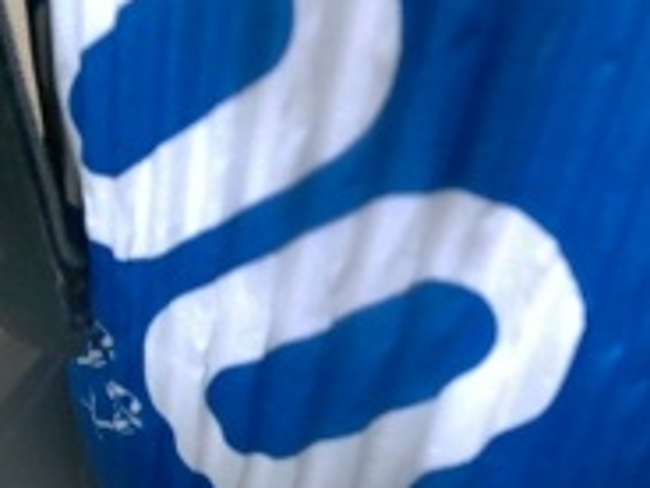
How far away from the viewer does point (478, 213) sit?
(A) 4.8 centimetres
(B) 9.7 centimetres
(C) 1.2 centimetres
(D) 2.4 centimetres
A
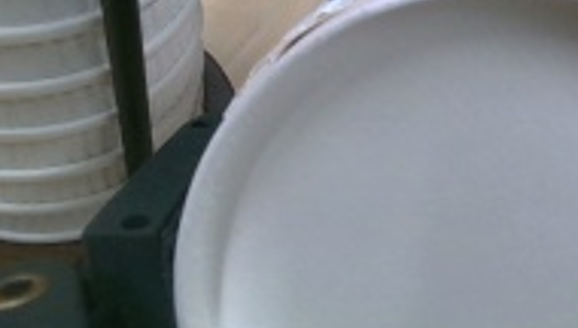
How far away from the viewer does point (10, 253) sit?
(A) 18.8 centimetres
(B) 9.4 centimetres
A
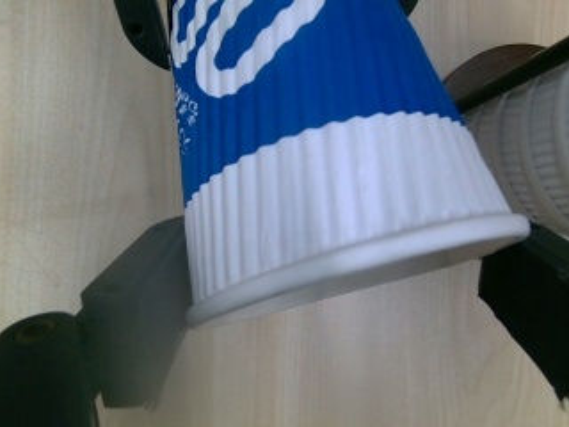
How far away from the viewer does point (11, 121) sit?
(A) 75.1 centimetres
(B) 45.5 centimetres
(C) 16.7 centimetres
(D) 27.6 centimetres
C
